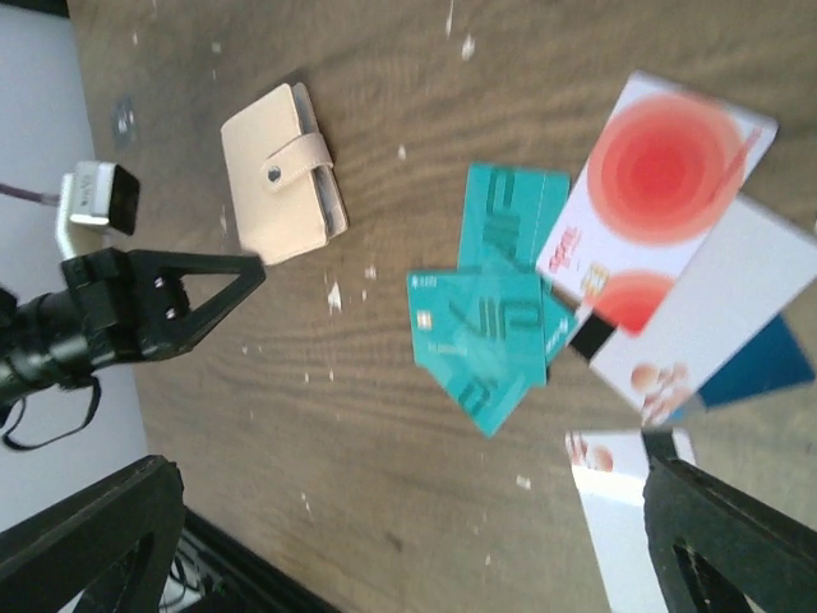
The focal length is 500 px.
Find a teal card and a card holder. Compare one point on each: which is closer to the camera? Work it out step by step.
Teal card: pixel (515, 204), depth ≈ 22.9 cm
Card holder: pixel (287, 203), depth ≈ 32.0 cm
Depths: 22.9 < 32.0
Closer to the camera: teal card
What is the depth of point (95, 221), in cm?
31.0
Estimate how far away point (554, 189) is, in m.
0.21
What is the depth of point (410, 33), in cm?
25.8
